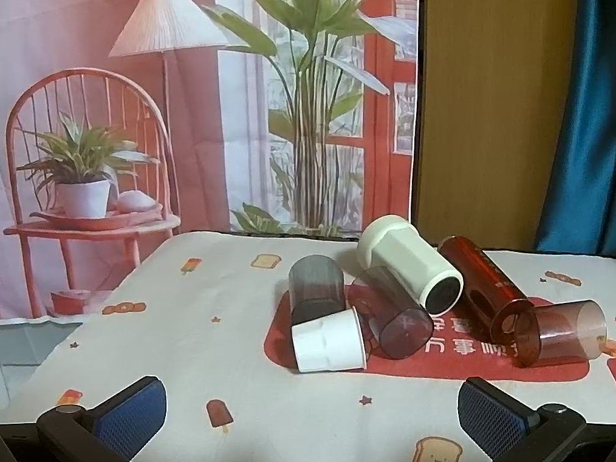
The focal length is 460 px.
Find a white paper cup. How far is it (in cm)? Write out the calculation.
Location: (329, 343)
Opposite edges: (295, 352), (363, 336)
Apparent size = sqrt((363 - 295)^2 + (352 - 336)^2) = 70 px
Actual size: about 6.7 cm
Distance from the camera = focal length * actual size / apparent size = 460 * 6.7 / 70 = 44.0 cm
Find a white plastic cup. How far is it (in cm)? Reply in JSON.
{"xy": [390, 241], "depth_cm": 56.1}
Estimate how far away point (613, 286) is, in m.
0.589
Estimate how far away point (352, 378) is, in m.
0.445
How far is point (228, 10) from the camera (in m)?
0.723
